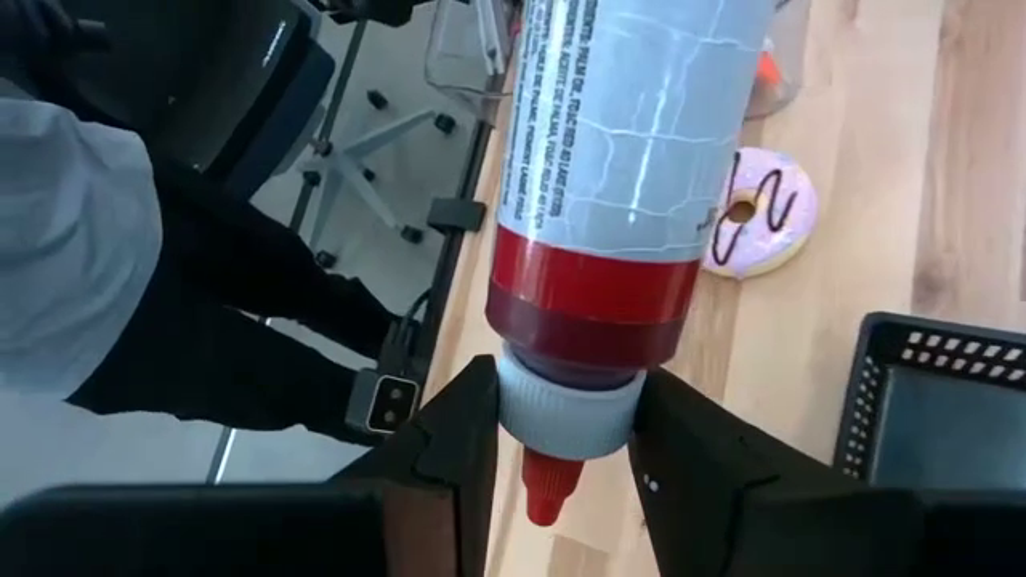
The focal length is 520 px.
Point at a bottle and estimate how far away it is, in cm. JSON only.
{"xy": [632, 90], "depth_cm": 7.0}
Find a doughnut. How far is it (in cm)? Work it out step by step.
Pixel: (771, 202)
Edge pixels: (748, 276), (784, 155)
Size in the image = sqrt((784 - 748)^2 + (276 - 155)^2) = 126 px
Actual size: about 7.7 cm
Depth = focal length * actual size / size in the image = 520 * 7.7 / 126 = 31.8 cm
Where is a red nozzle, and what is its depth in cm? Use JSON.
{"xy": [550, 473], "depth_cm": 9.6}
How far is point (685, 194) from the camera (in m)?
0.08
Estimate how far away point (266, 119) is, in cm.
132.8
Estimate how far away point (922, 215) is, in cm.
29.4
